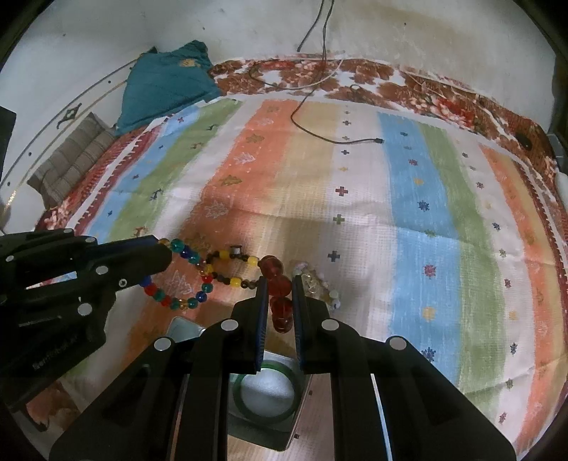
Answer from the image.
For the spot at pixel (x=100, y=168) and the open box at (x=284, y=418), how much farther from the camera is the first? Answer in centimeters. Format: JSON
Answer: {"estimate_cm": 31}
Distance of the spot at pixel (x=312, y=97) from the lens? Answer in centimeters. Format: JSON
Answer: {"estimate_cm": 54}
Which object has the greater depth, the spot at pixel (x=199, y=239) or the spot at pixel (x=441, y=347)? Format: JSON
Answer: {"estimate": "spot at pixel (x=199, y=239)"}
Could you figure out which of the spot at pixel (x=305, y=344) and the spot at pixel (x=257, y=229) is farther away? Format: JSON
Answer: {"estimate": "spot at pixel (x=257, y=229)"}
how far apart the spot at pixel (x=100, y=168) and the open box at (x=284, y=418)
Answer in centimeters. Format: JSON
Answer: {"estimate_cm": 76}
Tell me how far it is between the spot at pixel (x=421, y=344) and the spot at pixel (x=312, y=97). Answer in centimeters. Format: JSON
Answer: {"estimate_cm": 63}
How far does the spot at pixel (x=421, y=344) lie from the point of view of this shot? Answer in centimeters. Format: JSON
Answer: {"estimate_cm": 20}
